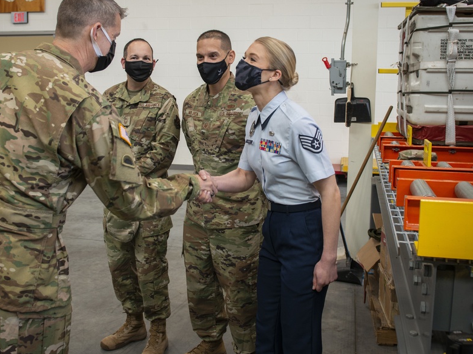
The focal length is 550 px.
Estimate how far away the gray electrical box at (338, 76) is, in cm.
392.6
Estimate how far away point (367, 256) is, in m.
3.602
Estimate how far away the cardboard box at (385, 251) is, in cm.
302.1
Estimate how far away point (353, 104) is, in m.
4.004
